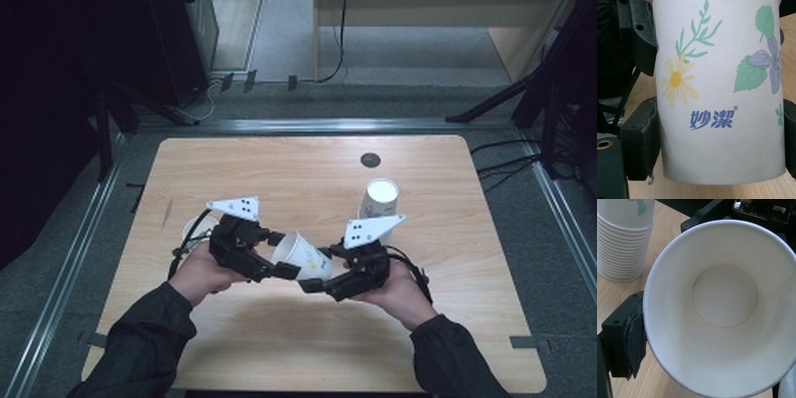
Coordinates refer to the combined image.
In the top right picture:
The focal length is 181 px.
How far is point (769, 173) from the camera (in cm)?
7.2
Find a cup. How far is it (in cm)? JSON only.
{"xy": [720, 83], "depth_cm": 6.9}
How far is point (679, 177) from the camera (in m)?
0.075
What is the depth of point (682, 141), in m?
0.074
